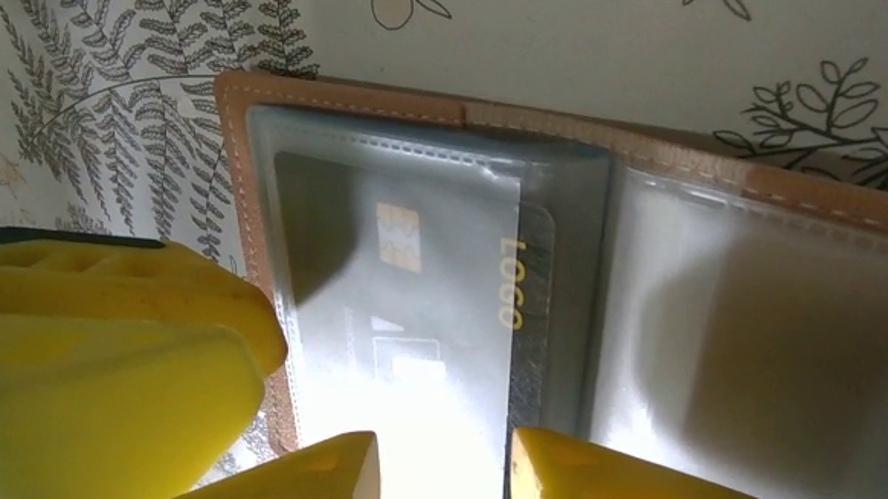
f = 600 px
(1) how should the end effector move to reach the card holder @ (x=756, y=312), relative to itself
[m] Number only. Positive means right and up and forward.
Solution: [0.041, 0.029, -0.003]
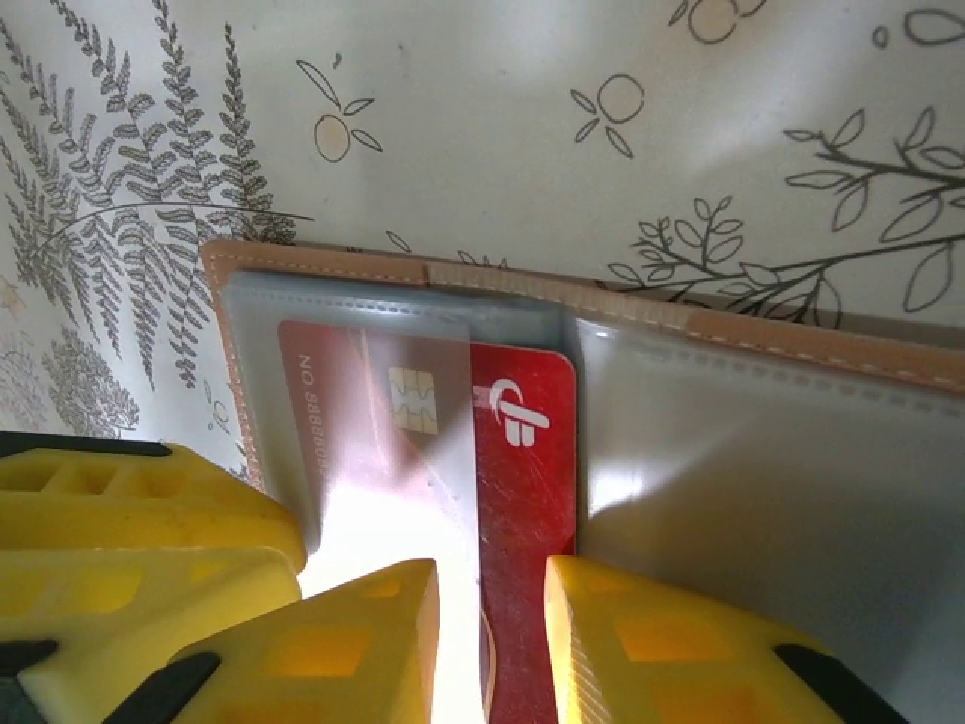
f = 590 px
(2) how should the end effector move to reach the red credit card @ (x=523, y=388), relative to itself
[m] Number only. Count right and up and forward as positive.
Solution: [0.004, 0.032, 0.007]
